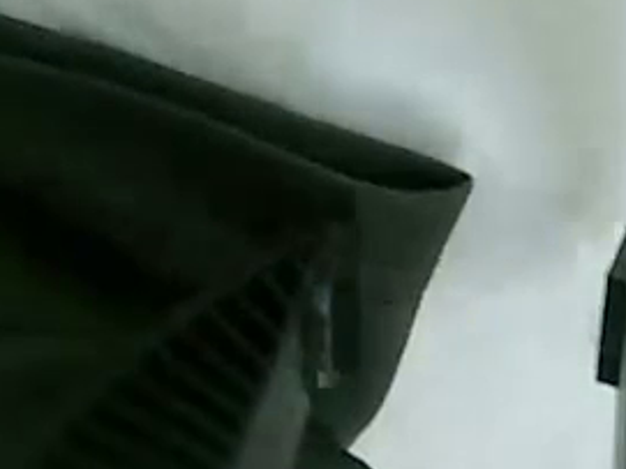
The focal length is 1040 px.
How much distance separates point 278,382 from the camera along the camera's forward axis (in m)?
0.112

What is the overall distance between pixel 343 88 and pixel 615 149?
0.113 feet

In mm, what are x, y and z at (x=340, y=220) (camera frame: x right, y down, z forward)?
(3, -2, 132)

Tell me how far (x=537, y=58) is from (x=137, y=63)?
1.89 inches

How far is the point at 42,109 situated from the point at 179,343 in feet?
0.123

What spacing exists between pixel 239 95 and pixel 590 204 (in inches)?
1.82

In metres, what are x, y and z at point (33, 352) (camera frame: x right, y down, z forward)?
(-0.037, 0.015, 0.148)

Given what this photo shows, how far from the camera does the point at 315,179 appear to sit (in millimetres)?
130

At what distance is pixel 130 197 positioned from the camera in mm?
135

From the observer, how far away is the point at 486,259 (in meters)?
0.136

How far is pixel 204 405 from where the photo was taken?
0.339 ft

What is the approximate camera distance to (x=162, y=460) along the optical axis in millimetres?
96

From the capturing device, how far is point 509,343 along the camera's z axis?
0.143 meters

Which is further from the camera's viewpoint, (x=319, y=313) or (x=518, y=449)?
(x=518, y=449)

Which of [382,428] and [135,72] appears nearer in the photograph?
[135,72]

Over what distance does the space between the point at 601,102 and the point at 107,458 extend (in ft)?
0.223

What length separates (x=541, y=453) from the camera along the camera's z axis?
15.2cm

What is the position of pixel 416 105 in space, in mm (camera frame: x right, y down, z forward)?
(13, -16, 126)

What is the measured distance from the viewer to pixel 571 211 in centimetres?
13.1

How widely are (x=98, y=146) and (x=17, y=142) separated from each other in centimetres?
1.0
